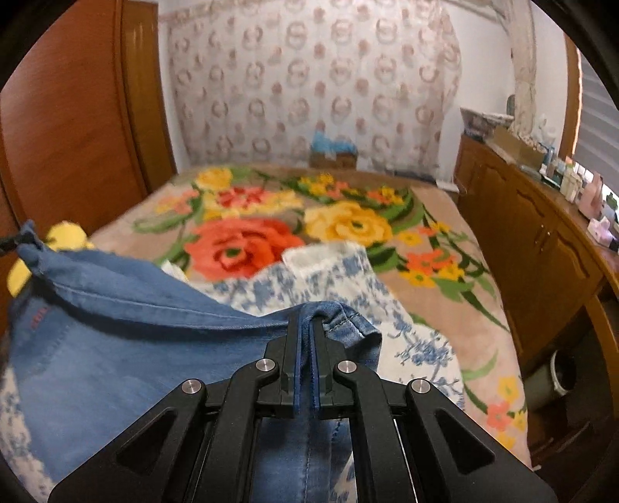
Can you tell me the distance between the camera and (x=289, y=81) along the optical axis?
1373 millimetres

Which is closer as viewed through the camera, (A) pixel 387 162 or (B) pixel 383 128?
(B) pixel 383 128

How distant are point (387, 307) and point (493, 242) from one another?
1127 mm

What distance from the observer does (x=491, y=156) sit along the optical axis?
3.379ft

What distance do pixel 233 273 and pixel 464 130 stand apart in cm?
191.2

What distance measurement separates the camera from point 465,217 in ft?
4.72

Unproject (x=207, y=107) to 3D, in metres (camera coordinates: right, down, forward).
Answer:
(-0.769, -1.206, 1.539)

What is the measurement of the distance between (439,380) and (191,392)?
0.615ft

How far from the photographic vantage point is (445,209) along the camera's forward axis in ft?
2.97

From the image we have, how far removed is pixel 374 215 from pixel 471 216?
1045 mm

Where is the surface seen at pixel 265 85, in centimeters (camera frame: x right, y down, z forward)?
(-27.0, -125.4, 140.7)

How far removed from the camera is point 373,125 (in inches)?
58.93

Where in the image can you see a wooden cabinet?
(534, 248)

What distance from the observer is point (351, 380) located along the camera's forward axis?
7.2cm

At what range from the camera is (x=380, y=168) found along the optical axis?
1.69m

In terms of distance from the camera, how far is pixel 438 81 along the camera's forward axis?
3.693ft

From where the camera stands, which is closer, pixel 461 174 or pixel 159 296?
pixel 159 296
